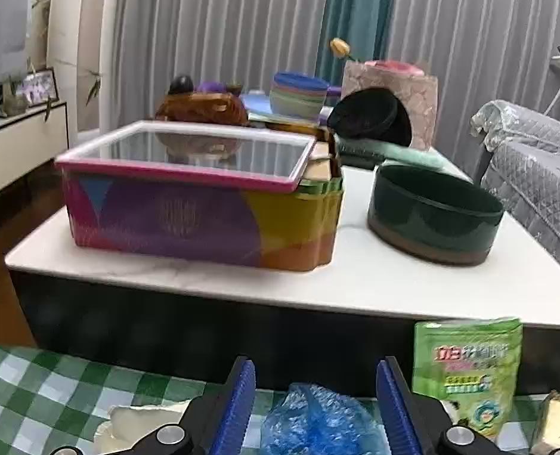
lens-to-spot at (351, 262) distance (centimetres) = 31
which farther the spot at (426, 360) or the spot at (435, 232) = spot at (435, 232)
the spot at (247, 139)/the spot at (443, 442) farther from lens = spot at (247, 139)
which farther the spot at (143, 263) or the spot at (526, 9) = spot at (526, 9)
